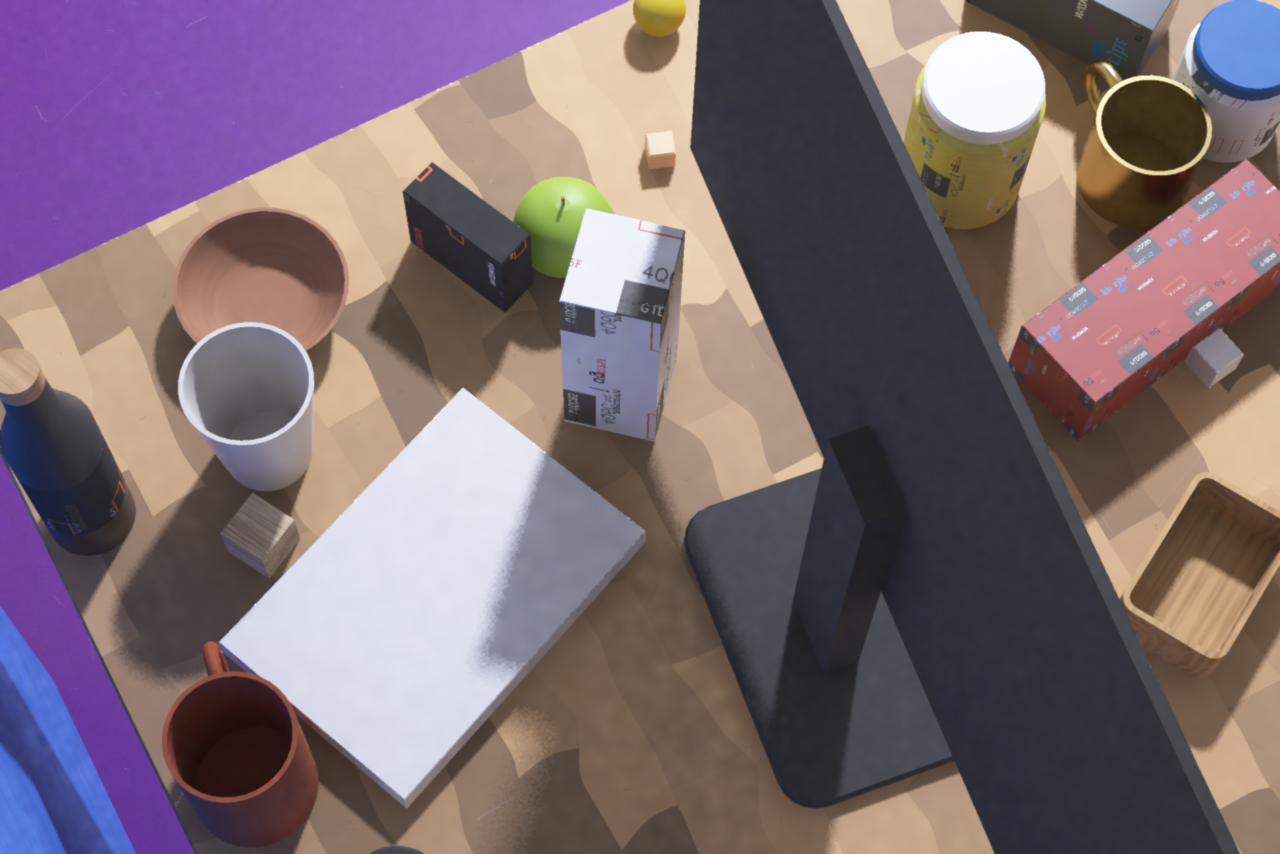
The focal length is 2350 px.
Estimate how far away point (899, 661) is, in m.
1.555
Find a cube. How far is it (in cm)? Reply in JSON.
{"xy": [260, 535], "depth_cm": 155.8}
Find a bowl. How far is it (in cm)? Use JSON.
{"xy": [262, 276], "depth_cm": 167.0}
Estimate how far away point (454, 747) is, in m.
1.521
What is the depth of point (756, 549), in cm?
158.5
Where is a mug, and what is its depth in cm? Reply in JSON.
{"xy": [1144, 141], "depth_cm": 172.4}
